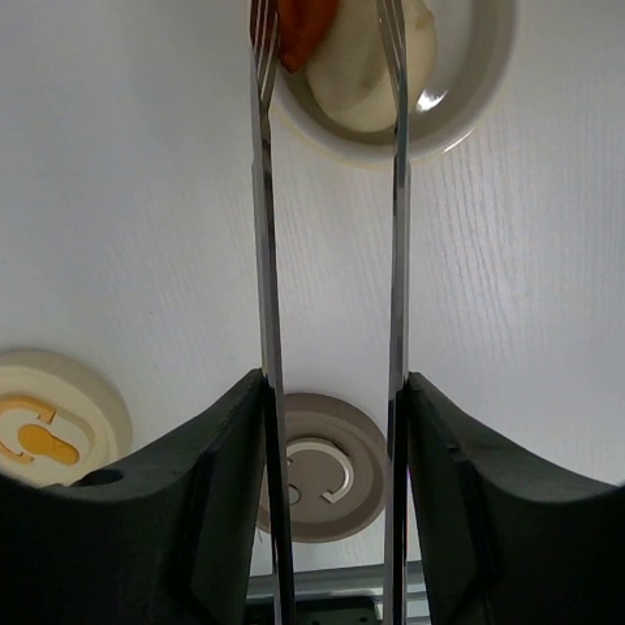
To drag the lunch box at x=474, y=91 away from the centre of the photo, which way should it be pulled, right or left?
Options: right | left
right
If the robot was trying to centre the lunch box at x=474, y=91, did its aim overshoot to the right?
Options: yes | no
no
